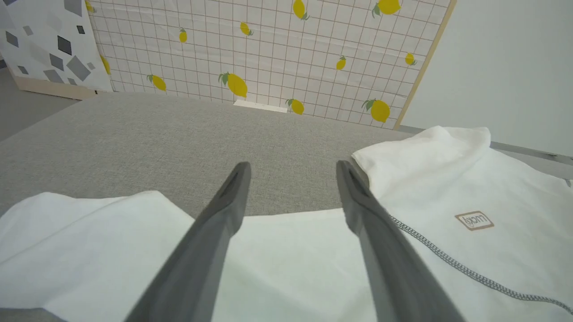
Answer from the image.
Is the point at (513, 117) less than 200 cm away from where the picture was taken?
yes
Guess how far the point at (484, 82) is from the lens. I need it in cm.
About 92 cm.
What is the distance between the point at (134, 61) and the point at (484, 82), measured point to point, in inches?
Around 59 in, point to point.
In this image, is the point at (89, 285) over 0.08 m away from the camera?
yes
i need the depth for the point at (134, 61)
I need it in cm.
Its depth is about 87 cm.
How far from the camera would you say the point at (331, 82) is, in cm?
The depth is 84 cm.
